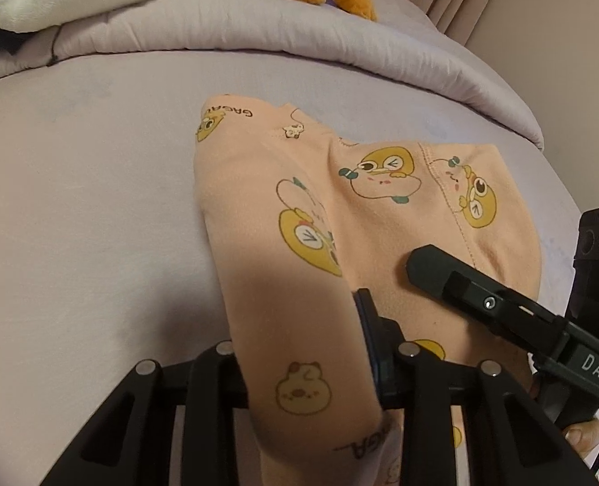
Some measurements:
Input: Say the depth of the peach cartoon-print fleece garment at 321,382.
A) 3.7 centimeters B) 6.6 centimeters
Output: B
Input: how far between the peach cartoon-print fleece garment at 321,382 and pixel 242,50
A) 37.5 centimeters B) 13.2 centimeters C) 63.2 centimeters D) 22.2 centimeters
Output: A
Input: Pixel 242,50 closer than pixel 297,257?
A) Yes B) No
Output: B
Input: Give me the depth of pixel 340,399.
A) 6.4 centimeters B) 20.7 centimeters C) 14.0 centimeters D) 9.4 centimeters
Output: A
